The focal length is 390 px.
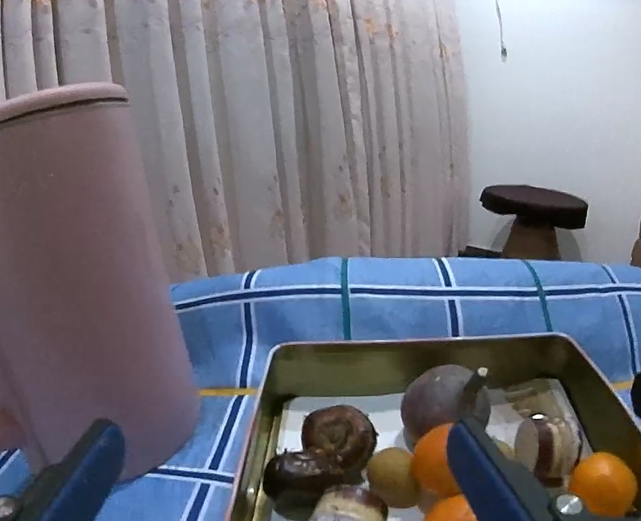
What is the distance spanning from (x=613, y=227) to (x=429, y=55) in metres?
1.50

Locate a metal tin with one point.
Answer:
[270,386]

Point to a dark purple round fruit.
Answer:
(439,399)

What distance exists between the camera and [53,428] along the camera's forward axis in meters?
0.16

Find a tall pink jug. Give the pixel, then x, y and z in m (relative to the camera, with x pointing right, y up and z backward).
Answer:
(41, 284), at (-0.126, -0.007, -0.144)

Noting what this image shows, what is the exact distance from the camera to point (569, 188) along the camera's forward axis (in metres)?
2.04

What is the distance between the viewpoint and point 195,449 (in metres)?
0.21

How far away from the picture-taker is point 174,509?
0.16m

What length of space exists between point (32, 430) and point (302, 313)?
0.20 meters

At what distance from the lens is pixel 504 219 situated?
7.663 ft

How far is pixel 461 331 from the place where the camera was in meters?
0.26

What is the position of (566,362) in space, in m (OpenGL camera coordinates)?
(0.168, -0.062, -0.219)

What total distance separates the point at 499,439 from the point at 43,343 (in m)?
0.26

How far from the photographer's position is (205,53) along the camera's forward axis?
893mm

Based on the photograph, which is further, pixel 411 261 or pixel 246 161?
pixel 246 161

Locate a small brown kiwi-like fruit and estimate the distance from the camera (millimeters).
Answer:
(391, 485), 154 millimeters

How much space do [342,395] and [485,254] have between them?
7.967 ft

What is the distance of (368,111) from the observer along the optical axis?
4.687ft

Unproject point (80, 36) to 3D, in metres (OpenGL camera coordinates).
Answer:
(-0.486, 0.501, -0.616)

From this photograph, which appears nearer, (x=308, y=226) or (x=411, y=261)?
(x=411, y=261)
